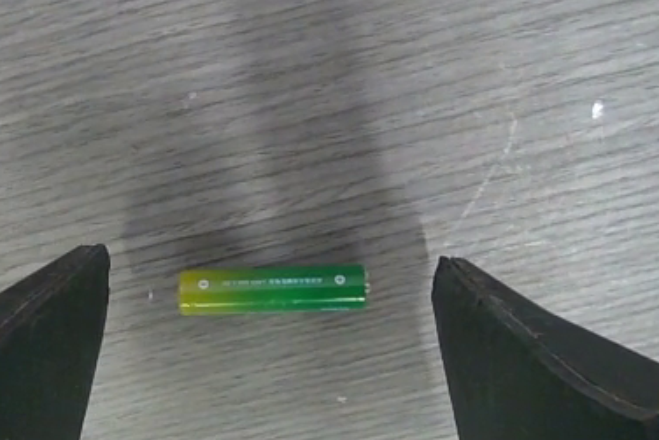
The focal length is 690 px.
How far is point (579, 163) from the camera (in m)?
0.158
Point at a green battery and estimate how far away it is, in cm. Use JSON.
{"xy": [311, 286], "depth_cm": 15.5}
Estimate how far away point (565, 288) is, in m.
0.163
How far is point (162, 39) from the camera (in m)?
0.155
